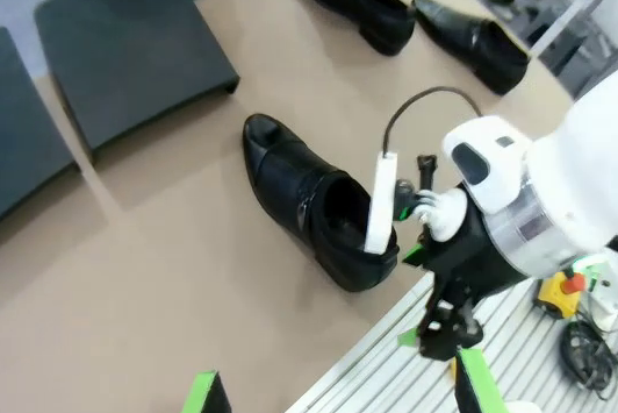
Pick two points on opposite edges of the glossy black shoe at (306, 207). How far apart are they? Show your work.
Real span ≈ 10.2 cm
Edges: (284, 230), (343, 171)
Apparent span = √((343 − 284)² + (230 − 171)²) = 83 px
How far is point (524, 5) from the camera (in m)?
2.598
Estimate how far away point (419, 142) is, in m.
0.647
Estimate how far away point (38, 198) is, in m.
0.446
